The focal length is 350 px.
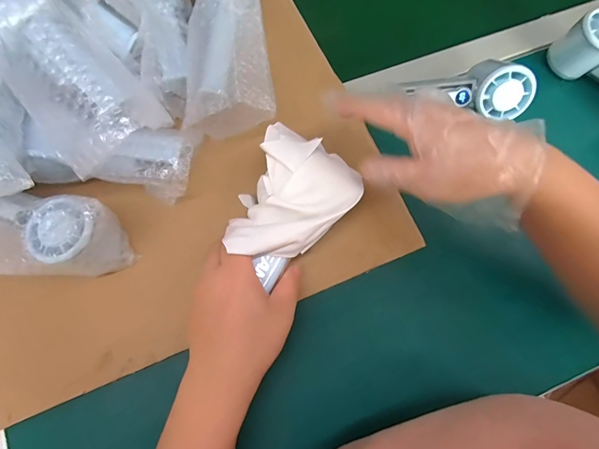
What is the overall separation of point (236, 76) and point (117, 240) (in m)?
0.188

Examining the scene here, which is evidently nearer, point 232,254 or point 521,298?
point 232,254

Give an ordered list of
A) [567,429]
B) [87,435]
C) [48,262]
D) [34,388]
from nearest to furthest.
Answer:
[567,429], [48,262], [34,388], [87,435]

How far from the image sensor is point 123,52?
13.64 inches

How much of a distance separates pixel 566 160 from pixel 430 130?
0.330 ft

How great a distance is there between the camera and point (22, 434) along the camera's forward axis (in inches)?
12.48

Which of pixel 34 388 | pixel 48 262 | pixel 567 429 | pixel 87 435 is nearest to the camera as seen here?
pixel 567 429

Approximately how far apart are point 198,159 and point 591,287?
378 mm

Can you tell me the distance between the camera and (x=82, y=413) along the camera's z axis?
0.365 meters

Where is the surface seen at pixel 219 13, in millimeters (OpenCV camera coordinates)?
(-82, -218, 360)

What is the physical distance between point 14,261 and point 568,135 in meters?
0.695

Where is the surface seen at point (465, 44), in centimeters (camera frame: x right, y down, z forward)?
(20.7, -22.6, 44.7)

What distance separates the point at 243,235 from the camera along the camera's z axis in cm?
29.2

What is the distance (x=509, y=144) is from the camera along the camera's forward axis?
0.811ft

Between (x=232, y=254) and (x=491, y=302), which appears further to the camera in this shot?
(x=491, y=302)

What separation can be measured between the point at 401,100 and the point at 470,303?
0.734 ft

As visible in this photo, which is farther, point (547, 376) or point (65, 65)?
point (547, 376)

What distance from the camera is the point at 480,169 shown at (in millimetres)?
251

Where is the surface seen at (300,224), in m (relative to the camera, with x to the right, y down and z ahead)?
(0.000, 0.000, 0.302)

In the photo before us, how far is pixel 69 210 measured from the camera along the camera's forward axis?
29.2 centimetres

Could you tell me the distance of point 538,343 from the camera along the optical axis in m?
0.342

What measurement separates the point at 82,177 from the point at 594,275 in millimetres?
446

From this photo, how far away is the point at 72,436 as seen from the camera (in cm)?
34.9
